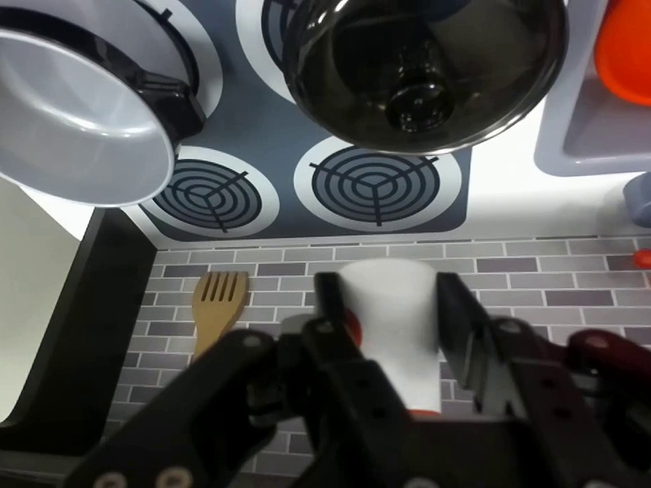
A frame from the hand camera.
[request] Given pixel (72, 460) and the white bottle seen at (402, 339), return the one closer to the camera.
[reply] The white bottle seen at (402, 339)
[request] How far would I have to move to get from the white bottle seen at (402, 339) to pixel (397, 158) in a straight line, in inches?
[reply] 7.7 in
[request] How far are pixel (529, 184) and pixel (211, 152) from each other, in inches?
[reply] 8.6 in
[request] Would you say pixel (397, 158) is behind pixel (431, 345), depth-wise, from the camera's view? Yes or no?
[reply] Yes
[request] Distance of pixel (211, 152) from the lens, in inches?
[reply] 13.5 in
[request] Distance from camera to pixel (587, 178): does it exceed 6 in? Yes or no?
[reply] Yes
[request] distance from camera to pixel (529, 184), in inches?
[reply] 13.6 in
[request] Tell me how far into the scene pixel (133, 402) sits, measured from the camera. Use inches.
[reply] 15.2 in
